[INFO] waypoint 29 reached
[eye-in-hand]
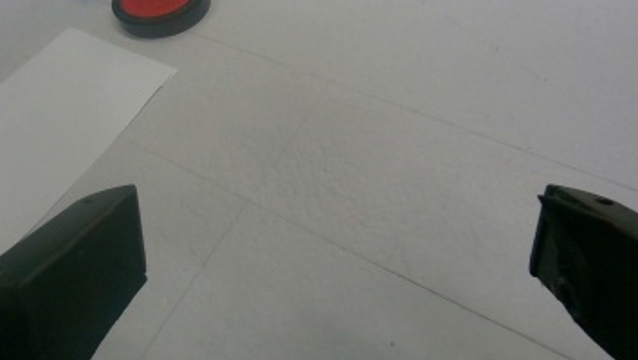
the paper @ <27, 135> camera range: 224mm
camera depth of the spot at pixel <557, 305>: 170mm
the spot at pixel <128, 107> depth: 233mm
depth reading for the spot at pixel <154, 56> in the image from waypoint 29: 254mm
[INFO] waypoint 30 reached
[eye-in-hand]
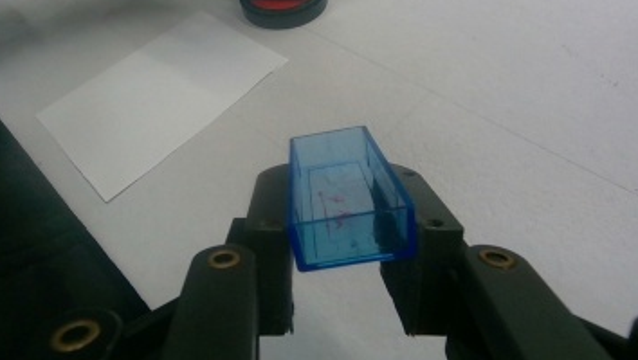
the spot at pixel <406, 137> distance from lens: 229mm
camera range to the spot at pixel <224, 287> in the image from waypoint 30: 64mm
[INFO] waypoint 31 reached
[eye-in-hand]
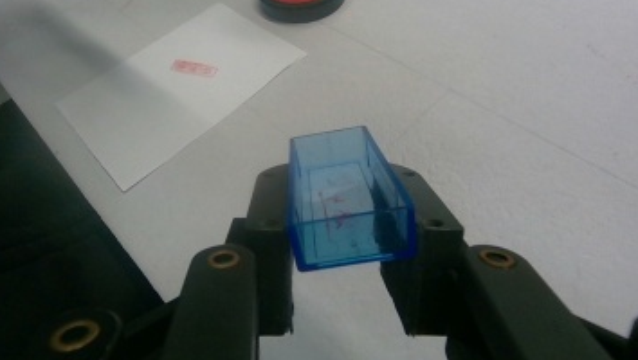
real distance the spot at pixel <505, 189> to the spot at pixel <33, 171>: 288mm
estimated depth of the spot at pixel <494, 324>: 58mm
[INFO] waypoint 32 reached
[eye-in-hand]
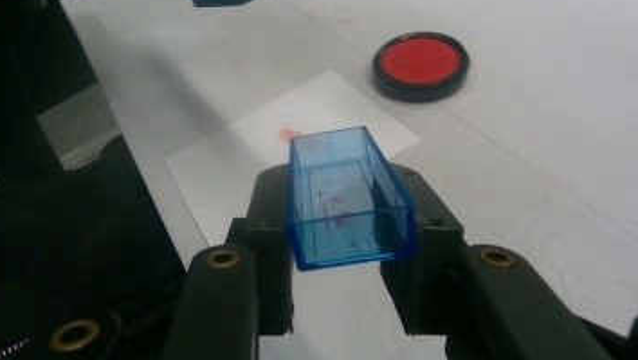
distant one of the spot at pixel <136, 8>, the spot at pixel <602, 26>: the spot at pixel <136, 8>
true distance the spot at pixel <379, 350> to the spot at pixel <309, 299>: 42mm
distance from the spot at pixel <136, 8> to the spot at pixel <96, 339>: 466mm
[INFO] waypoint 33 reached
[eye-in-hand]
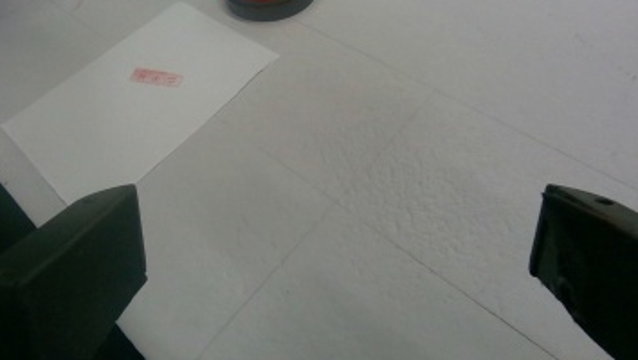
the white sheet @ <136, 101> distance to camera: 236mm
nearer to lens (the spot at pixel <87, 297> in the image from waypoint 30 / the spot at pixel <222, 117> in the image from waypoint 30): the spot at pixel <87, 297> in the image from waypoint 30
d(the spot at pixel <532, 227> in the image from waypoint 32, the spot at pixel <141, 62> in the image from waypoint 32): 347mm
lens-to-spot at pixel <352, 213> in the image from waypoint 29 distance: 194mm
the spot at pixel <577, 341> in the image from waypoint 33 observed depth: 159mm
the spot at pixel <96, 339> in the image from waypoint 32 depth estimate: 55mm
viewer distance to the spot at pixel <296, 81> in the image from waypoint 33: 236mm
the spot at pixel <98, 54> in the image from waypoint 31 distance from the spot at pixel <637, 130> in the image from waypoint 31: 355mm
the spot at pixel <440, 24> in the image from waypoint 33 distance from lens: 253mm
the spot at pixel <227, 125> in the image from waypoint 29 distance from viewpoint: 224mm
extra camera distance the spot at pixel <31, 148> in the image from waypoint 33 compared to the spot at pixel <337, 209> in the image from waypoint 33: 30mm
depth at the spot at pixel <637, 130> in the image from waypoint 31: 218mm
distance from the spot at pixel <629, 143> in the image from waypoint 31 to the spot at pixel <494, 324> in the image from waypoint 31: 213mm
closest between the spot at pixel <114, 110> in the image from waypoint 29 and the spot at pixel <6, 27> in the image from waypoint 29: the spot at pixel <114, 110> in the image from waypoint 29
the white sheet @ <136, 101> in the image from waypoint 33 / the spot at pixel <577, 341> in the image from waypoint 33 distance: 254mm
